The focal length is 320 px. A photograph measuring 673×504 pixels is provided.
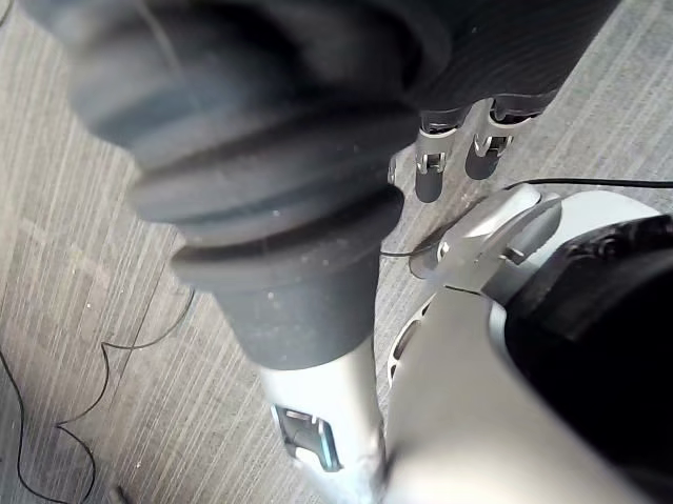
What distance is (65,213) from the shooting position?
0.830 m

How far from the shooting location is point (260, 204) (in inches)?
2.10

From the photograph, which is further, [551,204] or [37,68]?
[37,68]

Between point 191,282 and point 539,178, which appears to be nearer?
point 191,282

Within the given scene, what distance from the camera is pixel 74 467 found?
987mm

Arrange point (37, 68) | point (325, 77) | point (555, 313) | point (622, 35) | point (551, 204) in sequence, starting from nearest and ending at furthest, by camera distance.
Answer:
point (325, 77), point (555, 313), point (551, 204), point (622, 35), point (37, 68)

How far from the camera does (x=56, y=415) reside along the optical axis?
0.958 metres

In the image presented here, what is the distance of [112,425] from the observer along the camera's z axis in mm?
928

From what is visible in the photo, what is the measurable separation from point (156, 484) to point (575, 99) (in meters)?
1.426

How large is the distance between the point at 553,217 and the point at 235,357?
793mm

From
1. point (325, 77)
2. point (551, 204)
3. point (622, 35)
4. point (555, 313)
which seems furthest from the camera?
point (622, 35)

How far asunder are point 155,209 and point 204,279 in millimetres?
15

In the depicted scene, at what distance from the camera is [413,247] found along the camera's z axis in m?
0.632

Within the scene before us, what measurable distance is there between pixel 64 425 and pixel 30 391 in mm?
154

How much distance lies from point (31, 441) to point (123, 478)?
0.361m

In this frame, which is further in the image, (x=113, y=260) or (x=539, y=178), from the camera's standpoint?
(x=113, y=260)

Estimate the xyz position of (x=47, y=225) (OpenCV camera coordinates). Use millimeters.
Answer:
(-782, -71, 847)

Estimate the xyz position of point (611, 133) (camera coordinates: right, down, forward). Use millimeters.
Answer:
(469, -203, 559)

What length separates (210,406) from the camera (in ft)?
2.806

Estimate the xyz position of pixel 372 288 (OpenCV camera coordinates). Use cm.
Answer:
(0.8, 0.8, 7.1)

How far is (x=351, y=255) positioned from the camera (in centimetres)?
6.1

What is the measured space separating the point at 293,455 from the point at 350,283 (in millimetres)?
50

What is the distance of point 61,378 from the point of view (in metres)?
0.928
